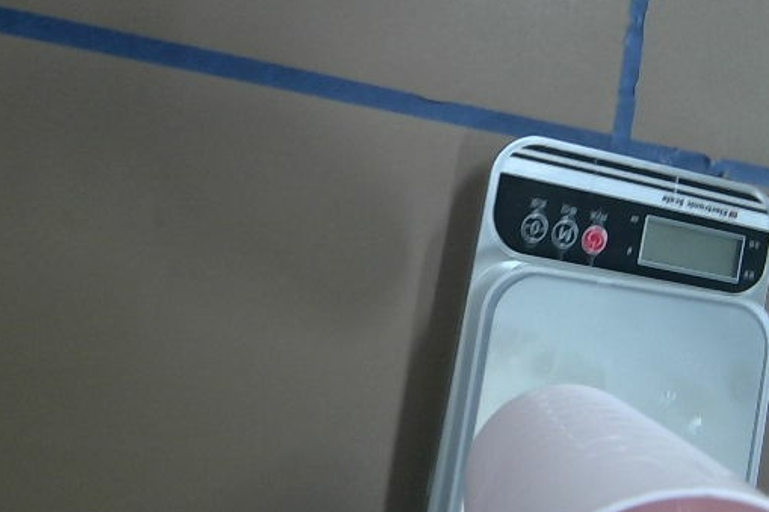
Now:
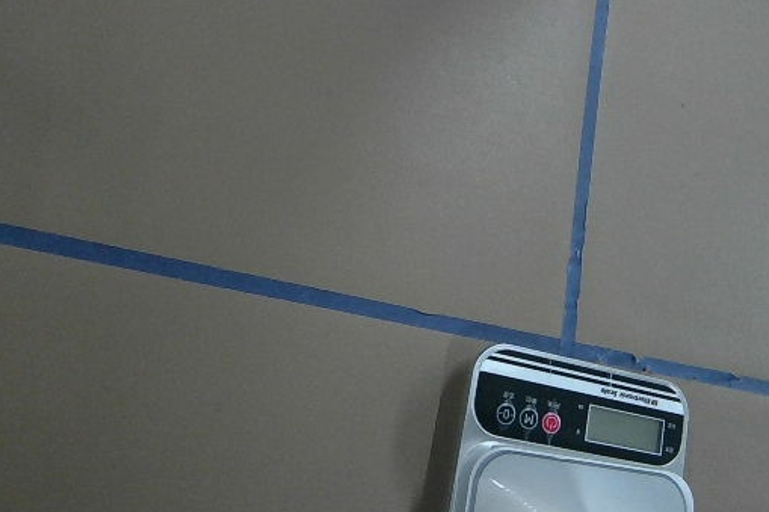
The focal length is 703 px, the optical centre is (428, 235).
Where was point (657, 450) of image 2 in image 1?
[733, 275]
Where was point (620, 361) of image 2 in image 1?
[689, 163]
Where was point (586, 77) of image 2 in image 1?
out of view
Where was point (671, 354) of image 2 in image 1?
[758, 156]
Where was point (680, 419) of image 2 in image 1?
[766, 236]
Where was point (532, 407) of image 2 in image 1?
[570, 218]
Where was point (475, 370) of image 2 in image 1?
[494, 171]
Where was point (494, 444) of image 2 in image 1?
[518, 265]
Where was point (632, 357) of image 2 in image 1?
[705, 158]
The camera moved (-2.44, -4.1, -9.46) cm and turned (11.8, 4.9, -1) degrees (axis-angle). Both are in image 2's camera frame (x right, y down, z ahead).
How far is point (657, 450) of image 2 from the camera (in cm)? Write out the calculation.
Same point in image 1: (733, 275)
Lens distortion: small
Without the rotation = (733, 275) rotated by (-11.8, -4.9, 1) degrees = (671, 425)
Parallax in y = 425 - 450 = -25 px
Pixels from centre = 425 - 235 = 190 px
Depth = (focal length × move down - pixels from centre × move ahead) / parallax = (703 × (-4.1) - 190 × (-9.46)) / (-25) = (-2882.3 - (-1797.4)) / (-25) = -1084.9 / (-25) = 43.4 cm
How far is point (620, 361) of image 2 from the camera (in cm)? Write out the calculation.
Same point in image 1: (689, 163)
Lens distortion: small
Without the rotation = (689, 163) rotated by (-11.8, -4.9, 1) degrees = (622, 312)
Parallax in y = 312 - 361 = -49 px
Pixels from centre = 312 - 235 = 77 px
Depth = (focal length × move down - pixels from centre × move ahead) / parallax = (703 × (-4.1) - 77 × (-9.46)) / (-49) = (-2882.3 - (-728.42)) / (-49) = -2153.88 / (-49) = 44.0 cm
